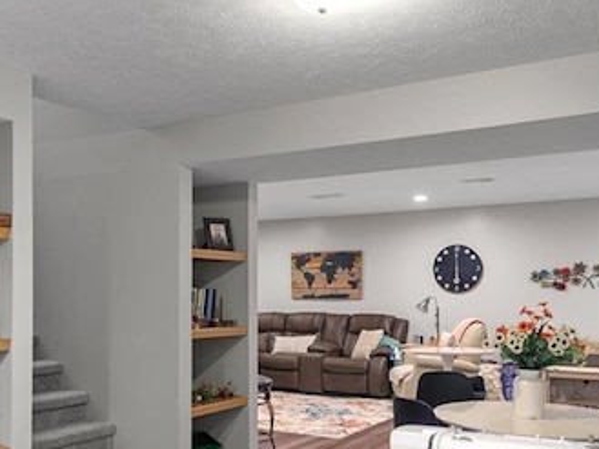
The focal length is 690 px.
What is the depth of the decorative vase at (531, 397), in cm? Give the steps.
Edges: (530, 369), (528, 419)
Actual span ≈ 22.1 cm
Span in pixels = √((530 − 528)² + (419 − 369)²) = 50 px
Depth = focal length × actual span ÷ span in pixels = 690 × 22.1 ÷ 50 = 305.0 cm
